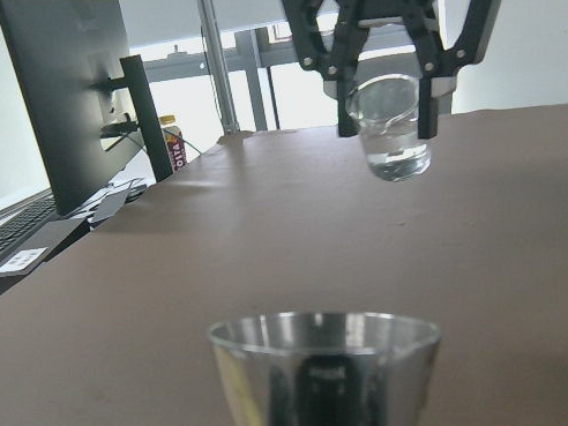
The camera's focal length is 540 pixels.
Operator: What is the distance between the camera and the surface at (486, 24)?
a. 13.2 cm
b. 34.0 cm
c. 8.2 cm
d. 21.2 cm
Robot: b
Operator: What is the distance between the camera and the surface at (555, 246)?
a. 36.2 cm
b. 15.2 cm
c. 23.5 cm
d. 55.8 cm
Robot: d
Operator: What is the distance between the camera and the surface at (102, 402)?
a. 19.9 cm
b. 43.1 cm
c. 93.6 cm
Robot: b
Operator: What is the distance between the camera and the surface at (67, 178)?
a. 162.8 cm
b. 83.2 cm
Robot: b
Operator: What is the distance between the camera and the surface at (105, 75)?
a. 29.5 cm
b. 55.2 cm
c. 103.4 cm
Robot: c
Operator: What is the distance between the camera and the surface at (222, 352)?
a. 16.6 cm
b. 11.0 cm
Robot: b
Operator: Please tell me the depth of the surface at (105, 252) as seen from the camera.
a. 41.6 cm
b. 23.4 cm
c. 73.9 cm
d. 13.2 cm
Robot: c
